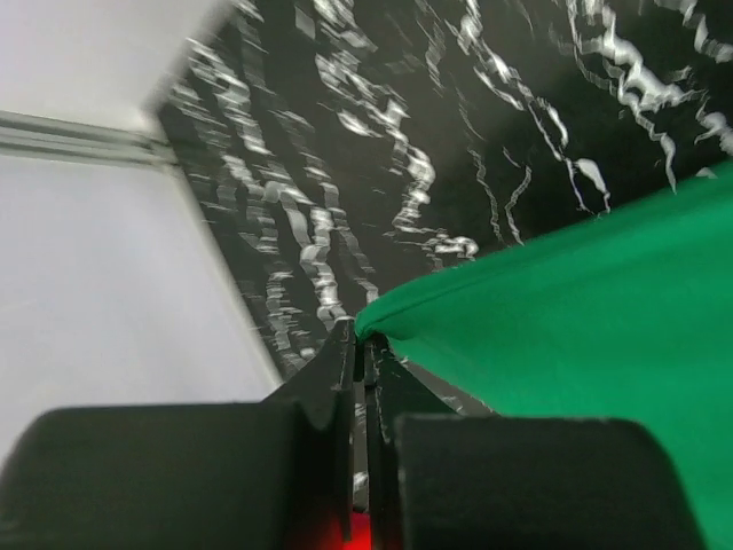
Is it more than 20 centimeters from the camera to the surface at (x=49, y=87)? Yes or no?
yes
I wonder if the surface at (x=368, y=99) is further away from the camera than the surface at (x=712, y=160). Yes or no?
yes
Work out how far the surface at (x=637, y=49) is from the camera's viewpoint. (Unit: centimetres)
The camera is 27.8 centimeters from the surface at (x=637, y=49).
